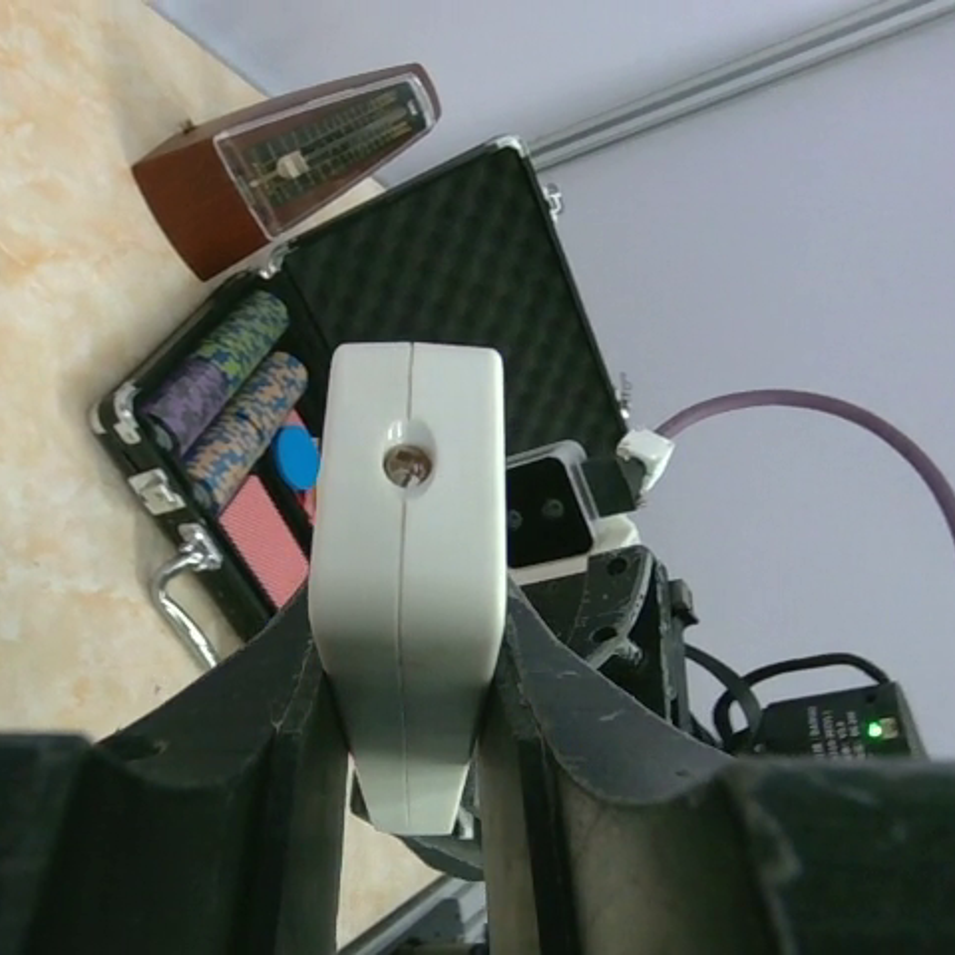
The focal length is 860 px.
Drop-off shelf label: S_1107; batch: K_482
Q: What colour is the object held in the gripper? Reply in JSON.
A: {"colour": "white"}
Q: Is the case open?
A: Yes, it's open.
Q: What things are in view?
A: A metronome, an open black case with poker chips and pink-backed cards, a white plastic object in a gripper, and some cables are in view.
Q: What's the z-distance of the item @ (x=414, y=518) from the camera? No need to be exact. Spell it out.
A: Nine centimetres
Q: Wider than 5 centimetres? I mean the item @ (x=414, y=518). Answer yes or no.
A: No
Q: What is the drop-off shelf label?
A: S_1107
